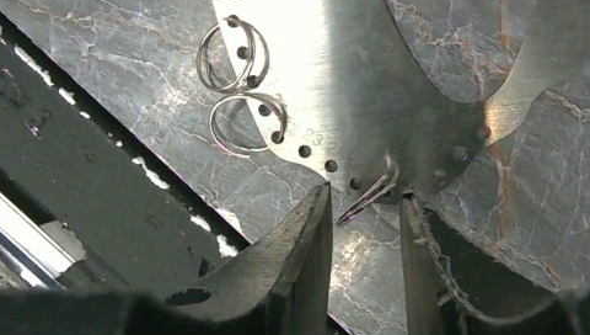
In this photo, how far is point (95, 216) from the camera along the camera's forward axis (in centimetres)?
19.9

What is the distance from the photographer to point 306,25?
0.163m

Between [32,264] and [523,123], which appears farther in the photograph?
[32,264]

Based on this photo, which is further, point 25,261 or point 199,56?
point 25,261

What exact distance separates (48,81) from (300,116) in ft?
0.289

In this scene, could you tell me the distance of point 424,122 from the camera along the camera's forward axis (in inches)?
6.34

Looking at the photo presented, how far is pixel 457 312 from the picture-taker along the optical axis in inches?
2.50

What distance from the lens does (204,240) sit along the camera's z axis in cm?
19.1

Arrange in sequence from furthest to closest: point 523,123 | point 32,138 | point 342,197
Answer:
point 32,138
point 342,197
point 523,123

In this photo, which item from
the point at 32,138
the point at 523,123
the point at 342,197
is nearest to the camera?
the point at 523,123

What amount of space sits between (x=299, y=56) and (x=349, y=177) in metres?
0.042

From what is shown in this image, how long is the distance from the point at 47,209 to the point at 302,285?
144mm

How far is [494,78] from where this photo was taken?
0.152 metres

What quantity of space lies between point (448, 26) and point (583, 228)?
76 millimetres

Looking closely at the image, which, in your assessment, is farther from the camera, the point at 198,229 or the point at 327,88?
the point at 198,229

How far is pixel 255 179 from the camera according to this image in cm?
18.1

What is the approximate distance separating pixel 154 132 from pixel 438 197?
9.7cm

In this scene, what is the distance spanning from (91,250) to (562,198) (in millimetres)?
163

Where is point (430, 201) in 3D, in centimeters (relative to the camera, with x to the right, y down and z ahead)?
(4.4, 1.1, 16.7)

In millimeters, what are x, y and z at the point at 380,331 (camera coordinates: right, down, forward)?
(30, 56, 183)

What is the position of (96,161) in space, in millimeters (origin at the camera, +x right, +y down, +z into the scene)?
(-67, -2, 194)

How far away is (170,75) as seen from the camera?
0.179 metres

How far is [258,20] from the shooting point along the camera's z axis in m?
0.167
